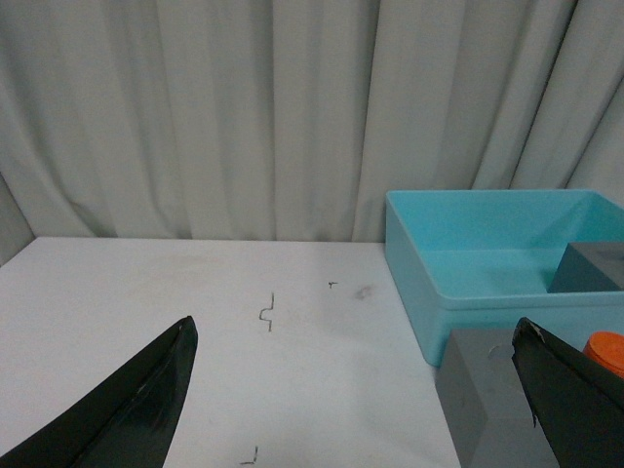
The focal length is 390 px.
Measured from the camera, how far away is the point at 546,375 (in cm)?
8.7

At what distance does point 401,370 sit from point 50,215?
568 mm

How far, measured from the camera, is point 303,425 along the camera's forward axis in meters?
0.356

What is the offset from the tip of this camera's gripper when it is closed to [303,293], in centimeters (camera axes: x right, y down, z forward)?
(-2.0, 5.0, 41.2)

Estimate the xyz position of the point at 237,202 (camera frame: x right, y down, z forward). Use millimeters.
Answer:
(-111, -56, 580)

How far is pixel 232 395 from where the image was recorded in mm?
383

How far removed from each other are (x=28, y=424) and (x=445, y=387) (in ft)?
1.270

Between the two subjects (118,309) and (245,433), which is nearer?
(245,433)

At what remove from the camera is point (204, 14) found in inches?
16.87

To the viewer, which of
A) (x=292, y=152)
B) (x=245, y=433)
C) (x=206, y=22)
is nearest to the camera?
(x=245, y=433)

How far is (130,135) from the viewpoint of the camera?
0.510 meters

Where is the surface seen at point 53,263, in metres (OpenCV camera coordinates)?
(-0.382, 0.035, 0.569)

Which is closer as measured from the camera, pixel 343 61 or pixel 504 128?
pixel 343 61

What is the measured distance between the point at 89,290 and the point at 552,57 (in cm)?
65.9

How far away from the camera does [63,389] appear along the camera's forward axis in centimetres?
38.8

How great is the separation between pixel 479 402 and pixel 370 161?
0.334 m

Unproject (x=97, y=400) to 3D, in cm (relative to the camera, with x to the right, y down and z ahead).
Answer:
(-3.9, 2.9, 7.0)

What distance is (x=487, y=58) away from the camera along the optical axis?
47.2 centimetres

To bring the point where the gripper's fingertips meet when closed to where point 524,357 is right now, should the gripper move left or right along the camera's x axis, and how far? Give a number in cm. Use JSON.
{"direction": "right", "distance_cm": 4.3}

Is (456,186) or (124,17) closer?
(124,17)

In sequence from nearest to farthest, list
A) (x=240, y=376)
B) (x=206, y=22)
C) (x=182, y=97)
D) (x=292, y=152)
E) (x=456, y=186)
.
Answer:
(x=240, y=376)
(x=206, y=22)
(x=182, y=97)
(x=292, y=152)
(x=456, y=186)

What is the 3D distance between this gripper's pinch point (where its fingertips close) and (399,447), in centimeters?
29.4

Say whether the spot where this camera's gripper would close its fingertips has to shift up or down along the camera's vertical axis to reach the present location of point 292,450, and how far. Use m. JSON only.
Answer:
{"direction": "down", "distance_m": 0.162}

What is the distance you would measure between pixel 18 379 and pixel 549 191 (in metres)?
0.699

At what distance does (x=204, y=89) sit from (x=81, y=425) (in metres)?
0.472

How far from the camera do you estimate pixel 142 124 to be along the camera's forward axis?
0.511 metres

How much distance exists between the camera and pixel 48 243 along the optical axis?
24.22 inches
